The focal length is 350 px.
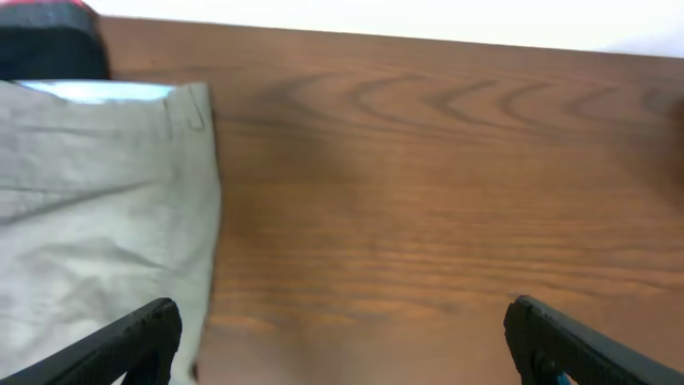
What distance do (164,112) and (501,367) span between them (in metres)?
0.418

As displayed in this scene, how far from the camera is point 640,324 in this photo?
38.0 centimetres

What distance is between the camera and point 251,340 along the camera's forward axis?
12.08 inches

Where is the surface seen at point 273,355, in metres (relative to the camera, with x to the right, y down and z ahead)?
(-0.064, 0.144, 0.306)

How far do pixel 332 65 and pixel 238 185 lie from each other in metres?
0.192

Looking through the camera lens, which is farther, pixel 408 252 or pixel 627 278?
pixel 627 278

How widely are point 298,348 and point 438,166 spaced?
0.247 metres

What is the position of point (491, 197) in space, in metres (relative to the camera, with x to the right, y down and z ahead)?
(0.170, 0.005, 0.404)

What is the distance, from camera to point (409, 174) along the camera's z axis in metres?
0.395

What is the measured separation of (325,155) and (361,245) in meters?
0.106

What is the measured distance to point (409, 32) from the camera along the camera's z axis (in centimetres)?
46.2

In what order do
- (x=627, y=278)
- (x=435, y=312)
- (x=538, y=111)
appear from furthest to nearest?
(x=538, y=111), (x=627, y=278), (x=435, y=312)

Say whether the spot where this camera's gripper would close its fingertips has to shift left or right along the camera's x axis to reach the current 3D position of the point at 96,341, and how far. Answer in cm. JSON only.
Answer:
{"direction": "left", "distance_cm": 4.7}

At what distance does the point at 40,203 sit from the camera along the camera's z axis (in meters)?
0.275

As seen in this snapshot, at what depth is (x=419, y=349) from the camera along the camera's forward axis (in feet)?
1.082

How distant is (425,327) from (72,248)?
12.30 inches

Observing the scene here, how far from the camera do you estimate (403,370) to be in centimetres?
32.0

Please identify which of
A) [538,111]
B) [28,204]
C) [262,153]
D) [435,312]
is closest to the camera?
[28,204]

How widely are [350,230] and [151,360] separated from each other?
0.281 meters

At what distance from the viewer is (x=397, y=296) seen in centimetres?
34.4

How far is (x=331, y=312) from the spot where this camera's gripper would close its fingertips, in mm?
246

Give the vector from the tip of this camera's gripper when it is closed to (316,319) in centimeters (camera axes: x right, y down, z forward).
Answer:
(-2.6, 8.4, 22.7)

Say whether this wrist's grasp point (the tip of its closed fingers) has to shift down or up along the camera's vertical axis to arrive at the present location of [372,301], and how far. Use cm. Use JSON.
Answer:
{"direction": "down", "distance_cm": 7.1}

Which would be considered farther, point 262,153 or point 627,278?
point 627,278

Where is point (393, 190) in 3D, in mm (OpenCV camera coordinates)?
(54, -2, 384)

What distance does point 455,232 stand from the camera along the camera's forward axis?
380mm

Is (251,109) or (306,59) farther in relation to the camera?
(306,59)
